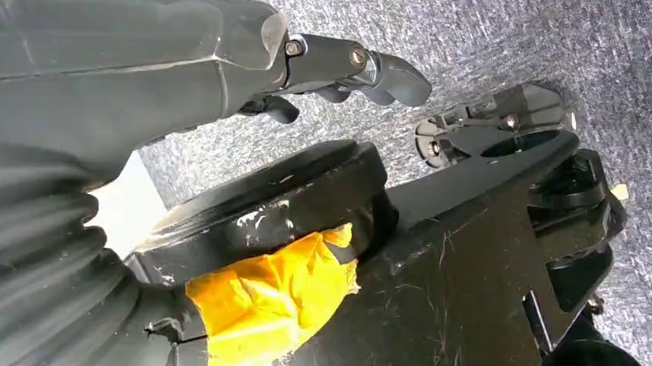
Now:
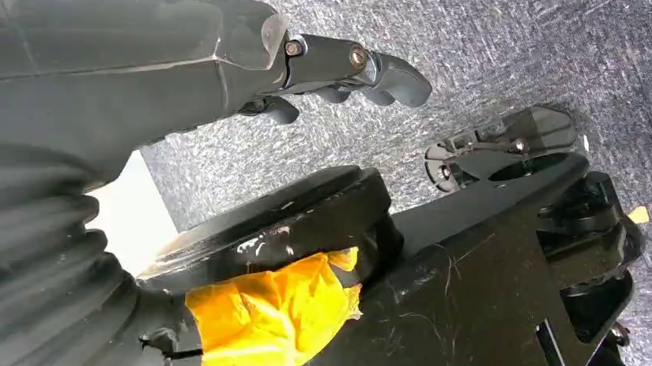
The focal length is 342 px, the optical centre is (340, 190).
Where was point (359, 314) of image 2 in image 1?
[357, 288]
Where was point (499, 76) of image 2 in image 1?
[493, 51]
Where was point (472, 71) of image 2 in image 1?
[466, 46]
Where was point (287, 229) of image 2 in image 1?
[286, 203]
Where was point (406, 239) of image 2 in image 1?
[401, 214]
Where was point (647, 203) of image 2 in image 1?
[628, 181]
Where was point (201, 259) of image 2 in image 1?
[200, 232]
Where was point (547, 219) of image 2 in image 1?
[536, 195]
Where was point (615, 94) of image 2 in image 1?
[604, 72]
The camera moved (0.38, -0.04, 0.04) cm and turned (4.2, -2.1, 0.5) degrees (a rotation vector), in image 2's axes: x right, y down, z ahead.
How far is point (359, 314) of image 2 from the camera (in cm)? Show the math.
Match in image 1: (357, 288)
Lens distortion: small
With the camera's turn undone = (357, 288) rotated by (-4.2, 2.1, -0.5) degrees = (371, 316)
Disparity in x = 371 − 359 = 12 px
Pixels from centre = 371 − 340 = 31 px
Depth = (focal length × move right − pixels from centre × move ahead) ÷ disparity = (342 × 0.38 − 31 × 0.04) ÷ 12 = (129.96 − 1.24) ÷ 12 = 128.72 ÷ 12 = 10.7 cm
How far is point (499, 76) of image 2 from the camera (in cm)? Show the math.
Match in image 1: (493, 51)
Lens distortion: small
With the camera's turn undone = (493, 51) rotated by (-4.2, 2.1, -0.5) degrees = (503, 76)
Disparity in x = 503 − 499 = 4 px, too small to triangulate
Depth by eye ≈ 51.0 cm
